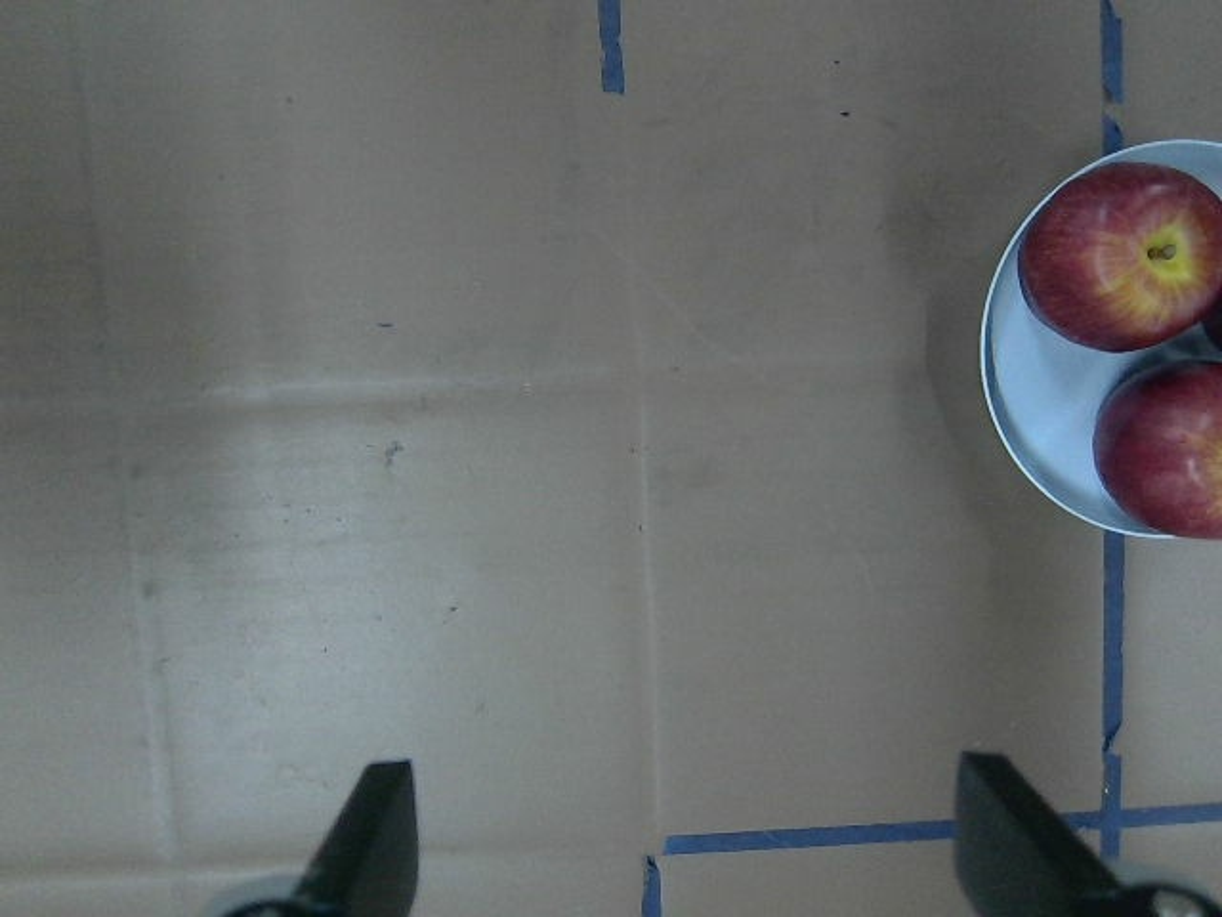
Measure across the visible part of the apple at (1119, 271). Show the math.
Actual size ≈ 7.7 cm
Endpoints: (1119, 163), (1119, 350)
Size in the image = 350 − 163 = 187 px
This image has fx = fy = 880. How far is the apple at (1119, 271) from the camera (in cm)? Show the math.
Distance = focal length × actual size ÷ size in the image = 880 × 7.7 ÷ 187 = 36.2 cm
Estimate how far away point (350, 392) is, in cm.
42.3
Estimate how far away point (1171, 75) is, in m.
0.413
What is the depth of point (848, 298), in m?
0.422
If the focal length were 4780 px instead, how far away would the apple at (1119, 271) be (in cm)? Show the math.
Distance = focal length × actual size ÷ size in the image = 4780 × 7.7 ÷ 187 = 196.8 cm
